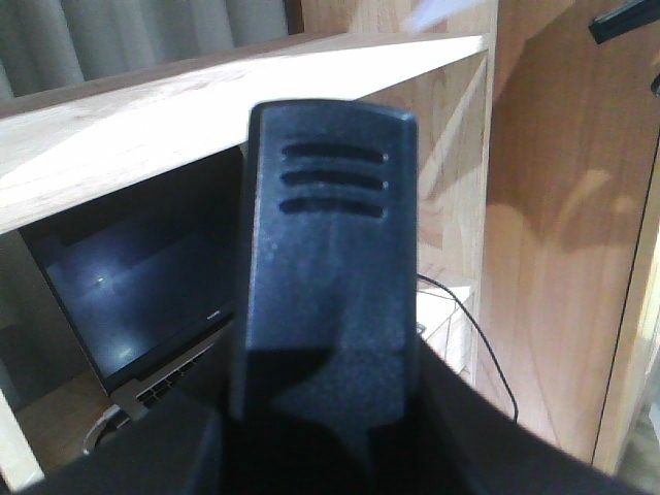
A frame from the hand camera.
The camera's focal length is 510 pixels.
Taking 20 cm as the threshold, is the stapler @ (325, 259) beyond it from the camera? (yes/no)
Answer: No
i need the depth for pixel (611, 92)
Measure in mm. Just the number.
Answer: 641
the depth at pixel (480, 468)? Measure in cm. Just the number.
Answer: 6.3
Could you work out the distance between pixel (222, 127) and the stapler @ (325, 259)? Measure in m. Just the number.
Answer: 0.287
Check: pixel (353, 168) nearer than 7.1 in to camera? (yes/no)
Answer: Yes
